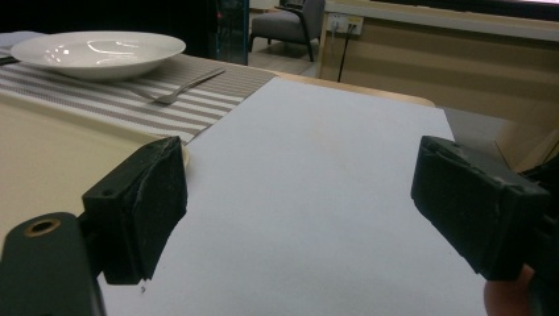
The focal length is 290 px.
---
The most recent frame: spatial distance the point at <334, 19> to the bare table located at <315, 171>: 136.6 cm.
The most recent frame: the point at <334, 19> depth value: 139.6 cm.
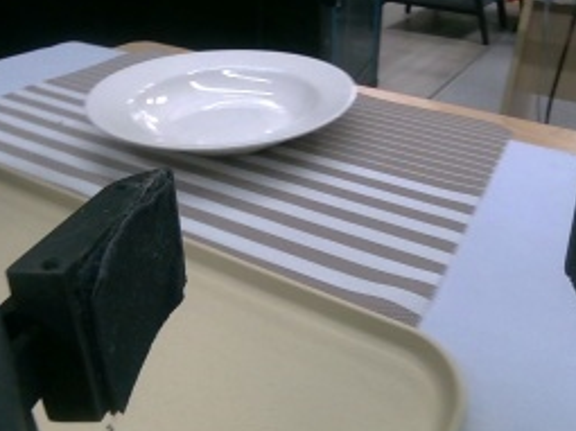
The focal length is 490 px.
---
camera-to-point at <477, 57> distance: 279.5 cm.
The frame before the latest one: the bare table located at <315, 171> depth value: 24.2 cm.
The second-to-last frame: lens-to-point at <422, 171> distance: 9.4 cm.
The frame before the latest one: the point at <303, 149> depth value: 27.3 cm.
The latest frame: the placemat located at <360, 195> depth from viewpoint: 33.5 cm.
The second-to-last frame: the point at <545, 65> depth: 118.5 cm.
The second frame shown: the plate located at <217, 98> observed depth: 46.1 cm.
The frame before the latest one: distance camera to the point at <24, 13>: 86.8 cm.
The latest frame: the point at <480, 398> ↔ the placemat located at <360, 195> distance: 16.5 cm.
